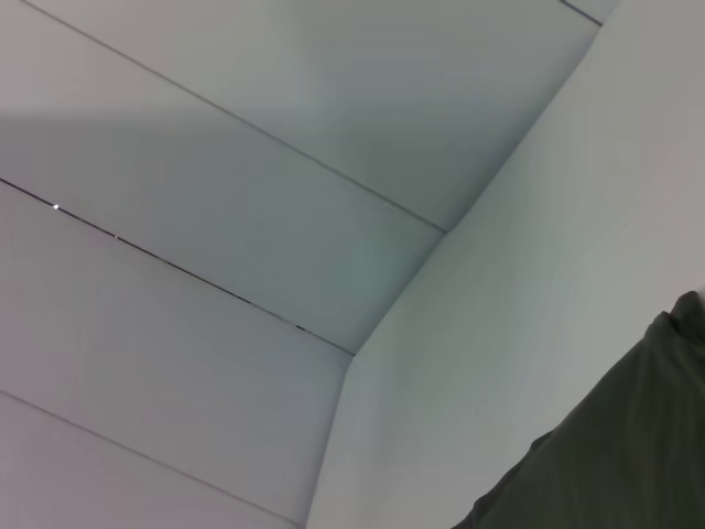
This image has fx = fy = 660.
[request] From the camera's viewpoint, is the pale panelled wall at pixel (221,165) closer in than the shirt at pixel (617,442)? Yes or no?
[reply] no
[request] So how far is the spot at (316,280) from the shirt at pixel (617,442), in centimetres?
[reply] 86.1 centimetres
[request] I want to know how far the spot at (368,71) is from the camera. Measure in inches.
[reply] 39.4 inches
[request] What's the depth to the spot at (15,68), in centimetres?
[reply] 111.5 centimetres
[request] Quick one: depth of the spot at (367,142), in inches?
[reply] 42.2 inches
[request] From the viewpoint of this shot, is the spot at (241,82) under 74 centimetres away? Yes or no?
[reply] no
